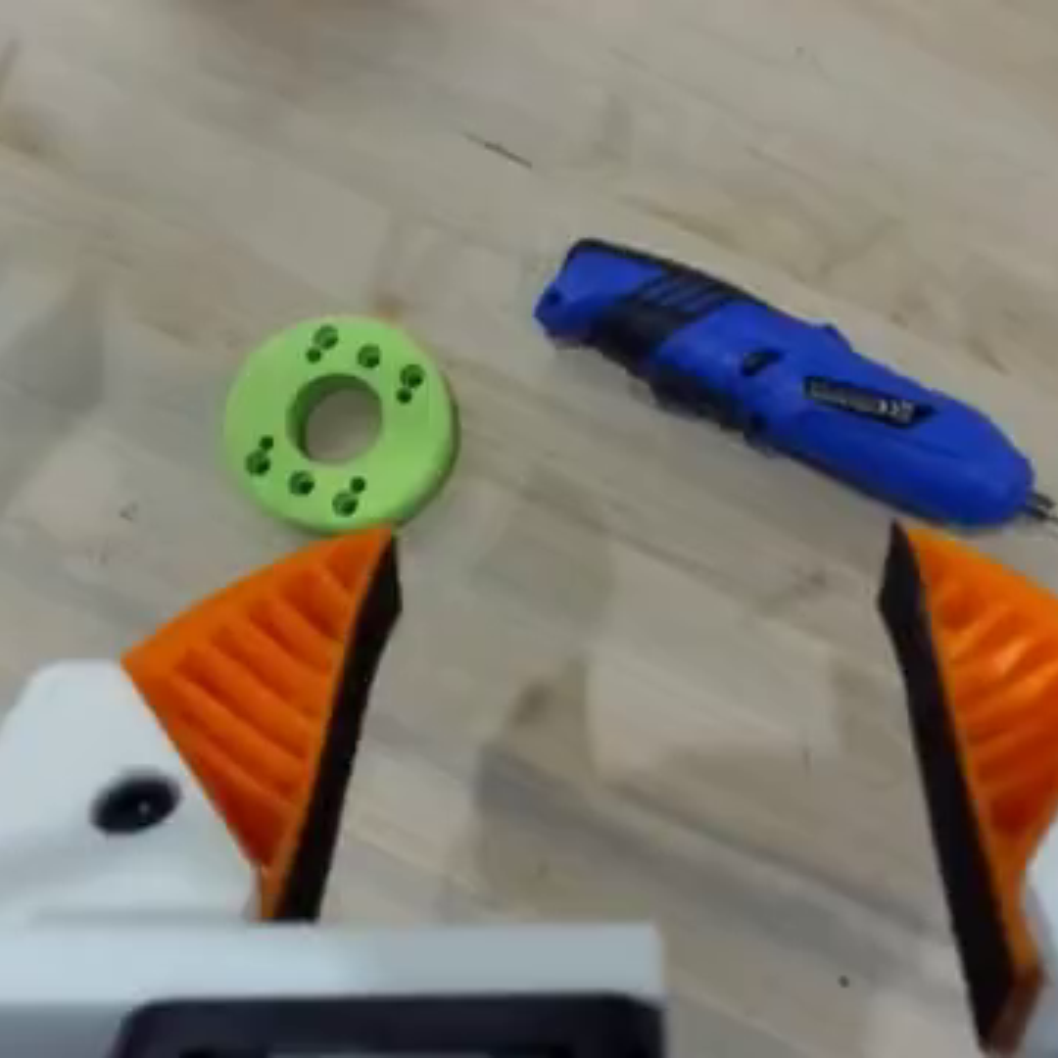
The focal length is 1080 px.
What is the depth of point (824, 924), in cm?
39.6
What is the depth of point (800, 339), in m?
0.402
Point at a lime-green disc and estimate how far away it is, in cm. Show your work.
Location: (345, 351)
Opposite edges: (224, 426), (454, 426)
Size in pixels = 454 - 224 = 230 px
True size ≈ 8.8 cm
Depth = focal length × true size / size in pixels = 1080 × 8.8 / 230 = 41.3 cm
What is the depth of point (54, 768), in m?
0.121
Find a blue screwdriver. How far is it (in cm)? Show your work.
Location: (762, 368)
Opposite edges: (555, 279), (1052, 500)
Size in pixels = √((1052 - 555)² + (500 - 279)²) = 544 px
True size ≈ 21.2 cm
Depth = focal length × true size / size in pixels = 1080 × 21.2 / 544 = 42.1 cm
